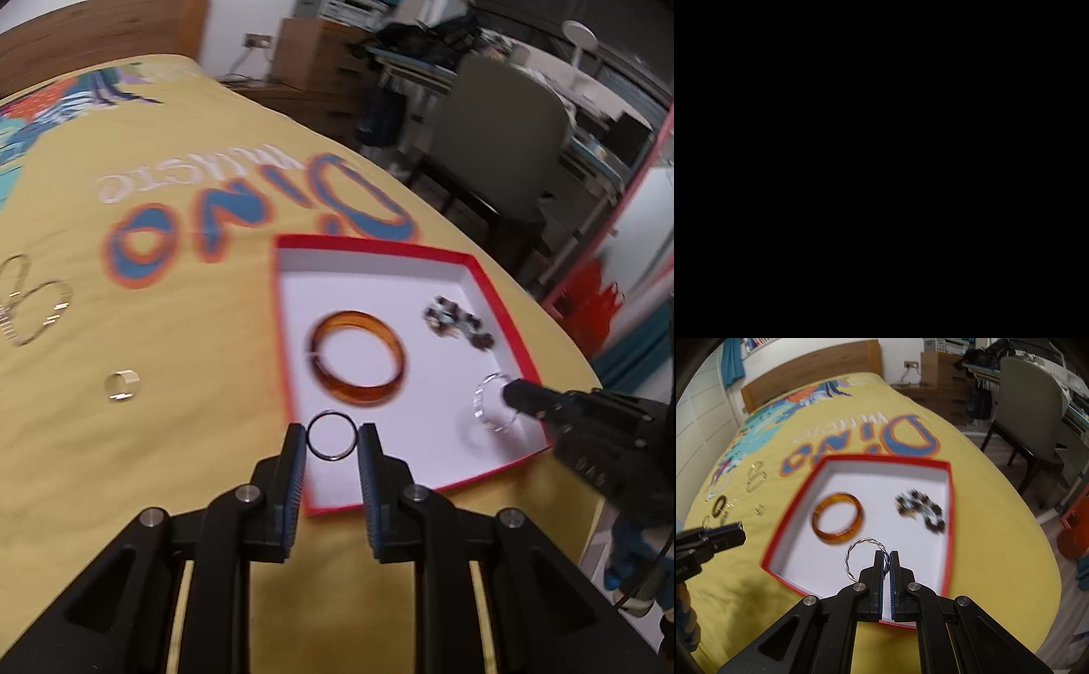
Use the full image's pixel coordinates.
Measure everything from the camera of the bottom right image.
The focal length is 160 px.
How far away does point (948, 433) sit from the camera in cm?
34.2

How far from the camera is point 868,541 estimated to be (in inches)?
7.45

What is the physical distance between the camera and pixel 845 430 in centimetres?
36.0

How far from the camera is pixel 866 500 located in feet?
0.739

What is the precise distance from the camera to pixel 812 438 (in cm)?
36.2

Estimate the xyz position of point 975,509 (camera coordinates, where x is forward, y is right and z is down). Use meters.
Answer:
(0.199, 0.126, -0.007)

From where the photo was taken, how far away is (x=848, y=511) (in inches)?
8.54

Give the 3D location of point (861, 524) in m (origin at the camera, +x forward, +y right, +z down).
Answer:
(0.204, -0.031, 0.012)

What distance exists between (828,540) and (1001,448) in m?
1.701

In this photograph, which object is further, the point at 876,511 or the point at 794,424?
the point at 794,424

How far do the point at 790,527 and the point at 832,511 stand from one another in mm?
66

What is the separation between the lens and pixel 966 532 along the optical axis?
7.09 inches

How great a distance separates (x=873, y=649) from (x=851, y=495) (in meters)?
0.194

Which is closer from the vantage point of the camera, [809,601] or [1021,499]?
[809,601]

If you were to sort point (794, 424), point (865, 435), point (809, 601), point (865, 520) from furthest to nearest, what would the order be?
point (794, 424)
point (865, 435)
point (865, 520)
point (809, 601)

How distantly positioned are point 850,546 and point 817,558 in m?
0.046

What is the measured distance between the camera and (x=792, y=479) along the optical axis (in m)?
0.271
